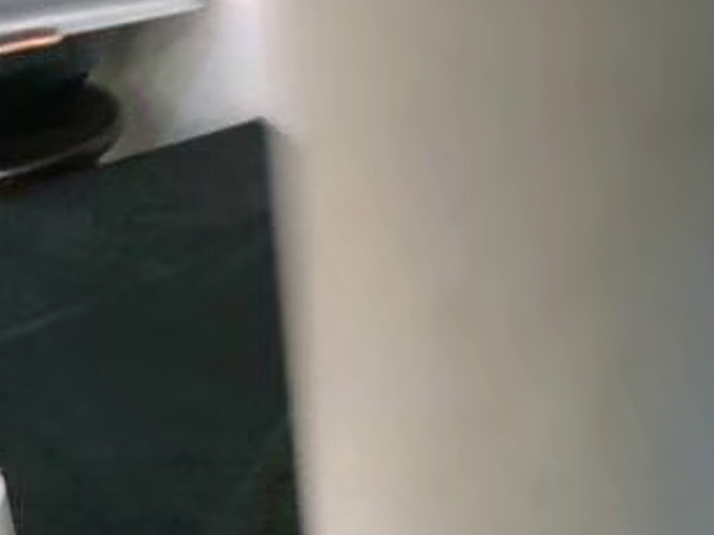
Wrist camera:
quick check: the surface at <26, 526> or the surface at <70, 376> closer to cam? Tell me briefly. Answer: Closer: the surface at <26, 526>
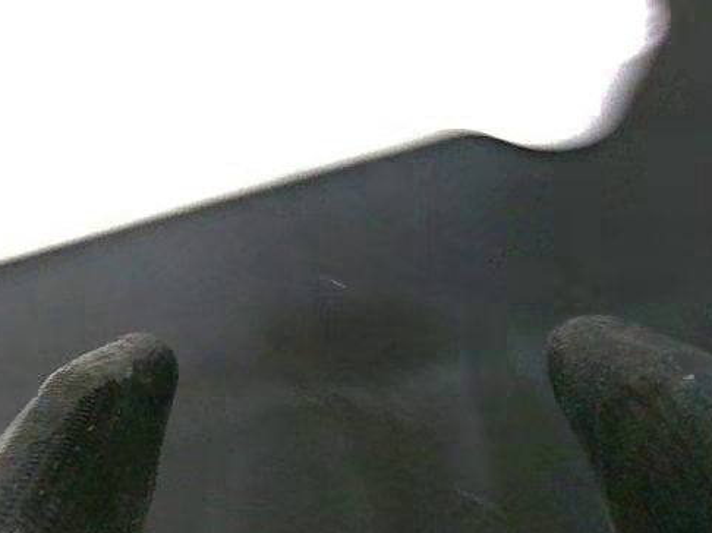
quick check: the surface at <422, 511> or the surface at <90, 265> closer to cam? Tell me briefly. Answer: Closer: the surface at <422, 511>
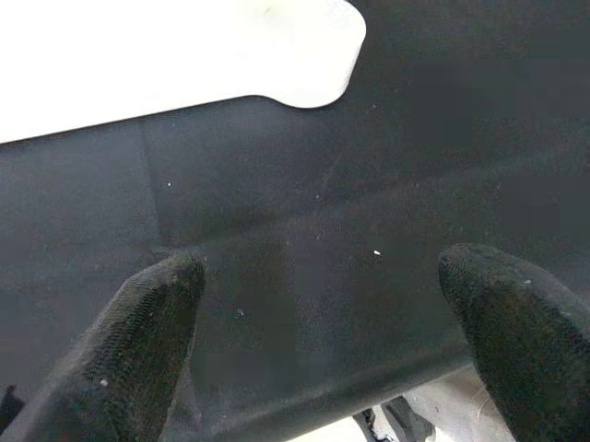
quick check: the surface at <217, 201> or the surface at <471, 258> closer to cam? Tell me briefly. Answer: Closer: the surface at <471, 258>
